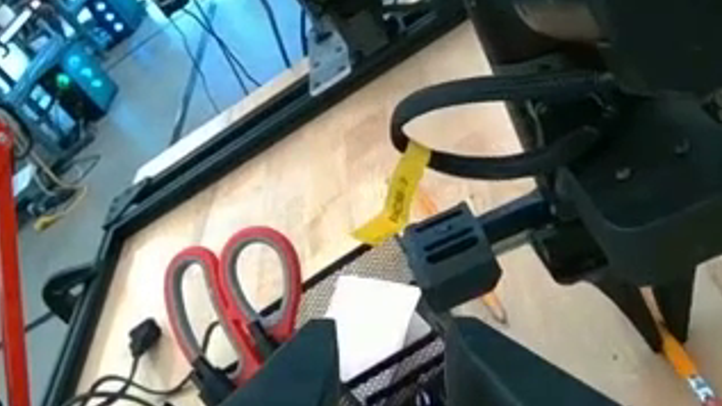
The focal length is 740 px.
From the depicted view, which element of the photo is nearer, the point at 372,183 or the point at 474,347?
the point at 474,347

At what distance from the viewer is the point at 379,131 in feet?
2.168

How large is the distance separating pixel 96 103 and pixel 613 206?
5.024 metres

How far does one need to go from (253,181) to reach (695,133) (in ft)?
1.754

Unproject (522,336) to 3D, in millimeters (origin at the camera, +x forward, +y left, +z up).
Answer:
(396, -85, -71)

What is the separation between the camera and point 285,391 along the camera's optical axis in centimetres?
7.9

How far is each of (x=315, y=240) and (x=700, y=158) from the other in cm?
37.4

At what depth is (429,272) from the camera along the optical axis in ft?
0.998

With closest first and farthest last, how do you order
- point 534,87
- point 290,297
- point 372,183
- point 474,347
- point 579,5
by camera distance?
point 474,347, point 579,5, point 534,87, point 290,297, point 372,183

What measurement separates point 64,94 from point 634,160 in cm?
499.3

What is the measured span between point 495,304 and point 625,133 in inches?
7.09

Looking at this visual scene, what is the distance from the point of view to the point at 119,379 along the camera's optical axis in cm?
57.3

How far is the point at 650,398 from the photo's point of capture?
32.9cm

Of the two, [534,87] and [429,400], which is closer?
[534,87]

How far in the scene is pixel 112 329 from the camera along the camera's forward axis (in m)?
0.683

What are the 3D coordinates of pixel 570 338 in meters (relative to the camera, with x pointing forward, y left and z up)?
(0.378, -0.105, -0.068)

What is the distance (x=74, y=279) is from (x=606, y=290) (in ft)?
1.976

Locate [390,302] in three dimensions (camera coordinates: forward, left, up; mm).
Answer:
(406, -15, -54)

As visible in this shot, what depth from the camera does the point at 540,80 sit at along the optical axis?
26.3 centimetres

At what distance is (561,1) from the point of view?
200 mm

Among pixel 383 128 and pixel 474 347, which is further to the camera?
pixel 383 128

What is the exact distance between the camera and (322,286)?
44.9 centimetres

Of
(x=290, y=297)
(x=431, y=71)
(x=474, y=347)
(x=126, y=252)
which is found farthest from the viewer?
(x=126, y=252)
